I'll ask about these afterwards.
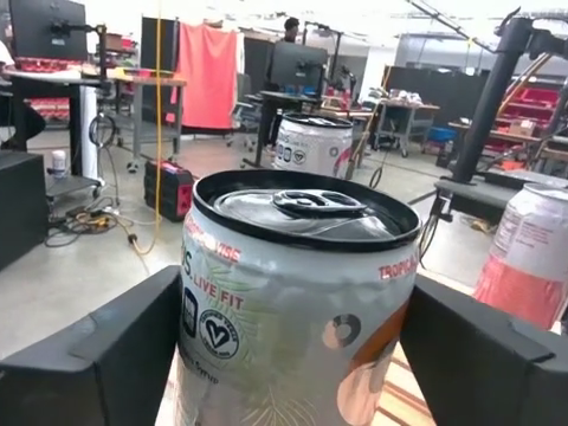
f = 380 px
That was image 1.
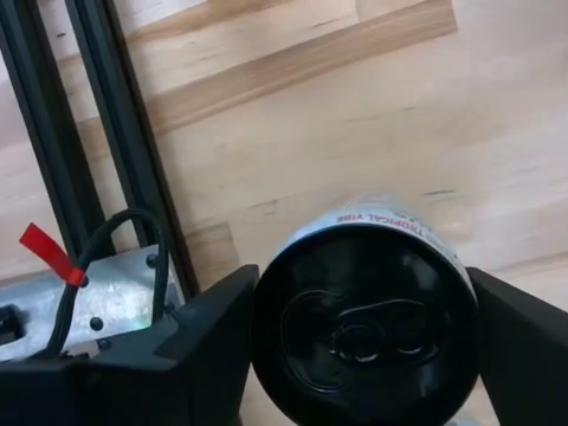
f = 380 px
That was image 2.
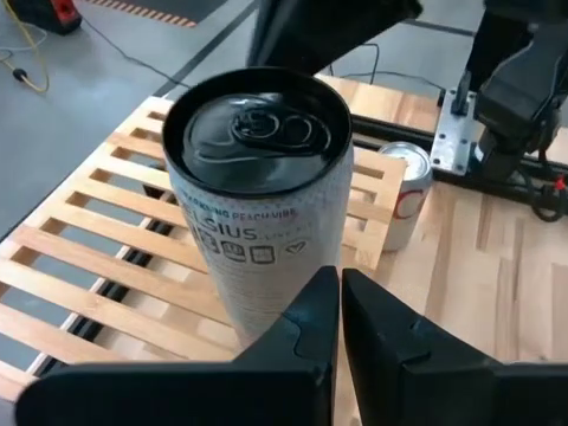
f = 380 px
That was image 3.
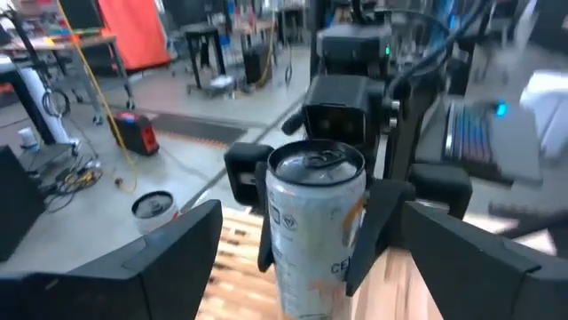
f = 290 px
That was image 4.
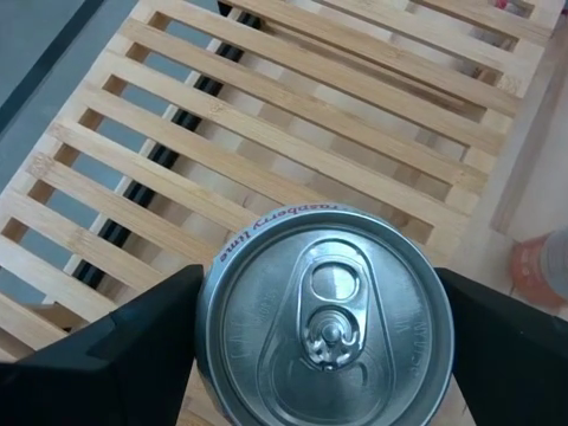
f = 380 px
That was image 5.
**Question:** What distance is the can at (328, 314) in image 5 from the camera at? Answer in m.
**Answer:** 0.09 meters.

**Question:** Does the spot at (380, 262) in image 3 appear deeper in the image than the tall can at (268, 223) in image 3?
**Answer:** Yes.

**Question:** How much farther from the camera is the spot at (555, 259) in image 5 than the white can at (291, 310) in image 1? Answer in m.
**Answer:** 0.22 meters.

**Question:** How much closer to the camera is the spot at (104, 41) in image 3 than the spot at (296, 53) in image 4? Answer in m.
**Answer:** 3.66 meters.

